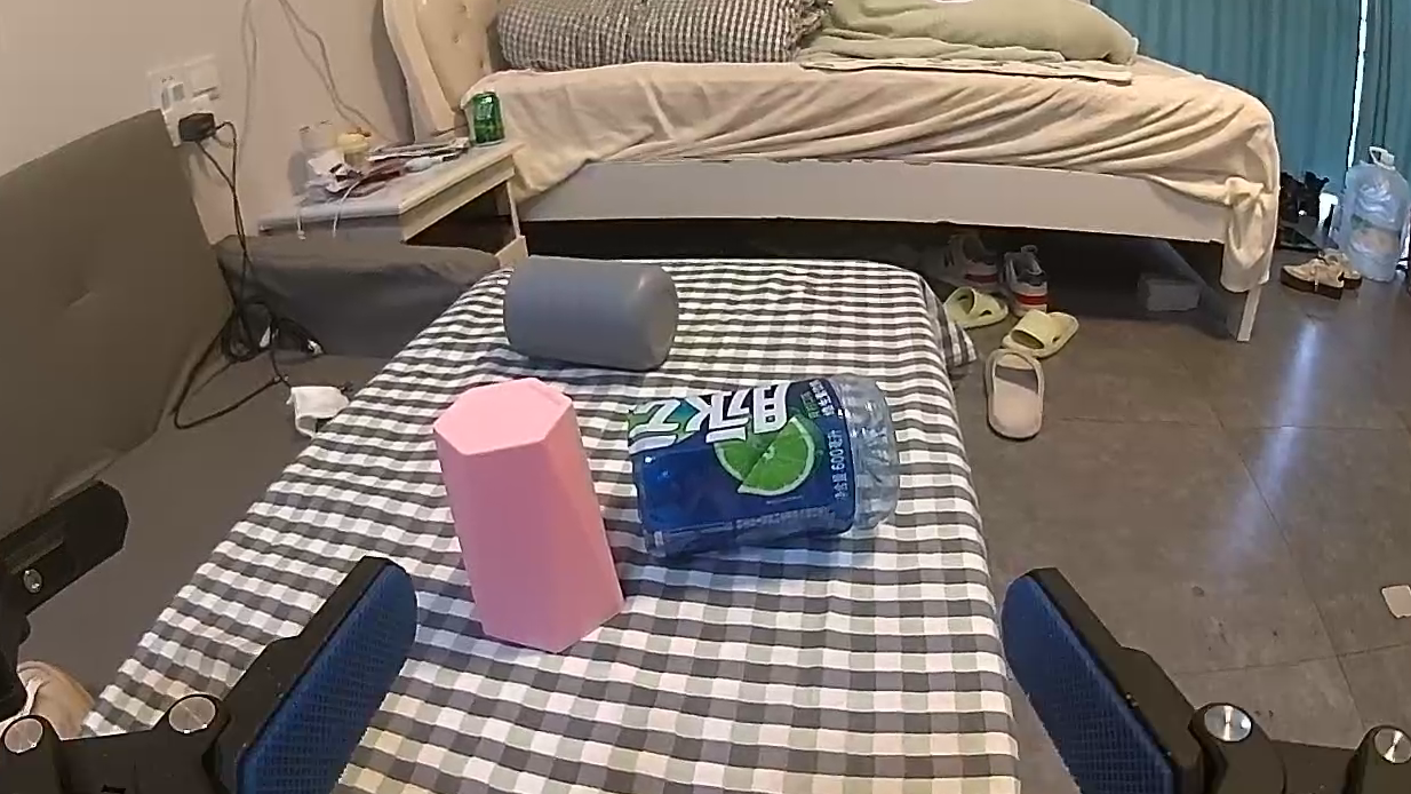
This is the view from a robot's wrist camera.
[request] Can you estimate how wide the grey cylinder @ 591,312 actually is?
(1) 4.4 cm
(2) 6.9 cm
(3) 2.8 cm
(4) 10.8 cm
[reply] 2
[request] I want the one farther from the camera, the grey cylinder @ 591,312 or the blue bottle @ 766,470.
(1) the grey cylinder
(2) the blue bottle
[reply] 1
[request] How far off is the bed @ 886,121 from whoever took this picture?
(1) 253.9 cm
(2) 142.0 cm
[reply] 2
